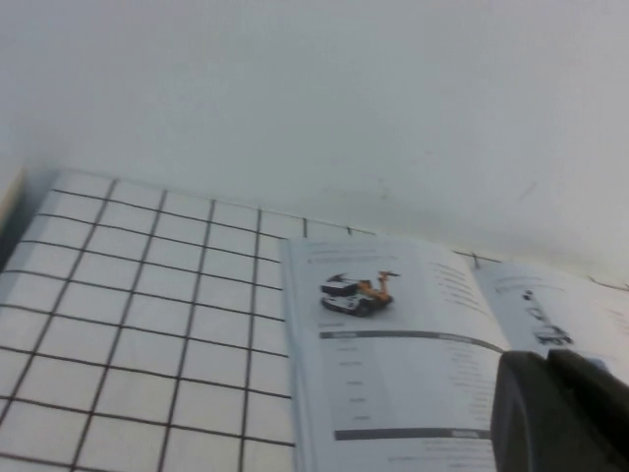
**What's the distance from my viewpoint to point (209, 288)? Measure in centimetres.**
Its depth is about 51.4 centimetres.

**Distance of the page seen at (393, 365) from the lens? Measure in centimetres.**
It's about 46.1 centimetres away.

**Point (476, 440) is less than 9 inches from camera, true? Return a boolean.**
False

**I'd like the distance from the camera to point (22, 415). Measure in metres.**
It's about 0.373 metres away.

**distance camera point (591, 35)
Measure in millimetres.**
Its depth is about 522 millimetres.

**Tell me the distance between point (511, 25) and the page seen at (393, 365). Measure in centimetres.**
Just about 30.8 centimetres.

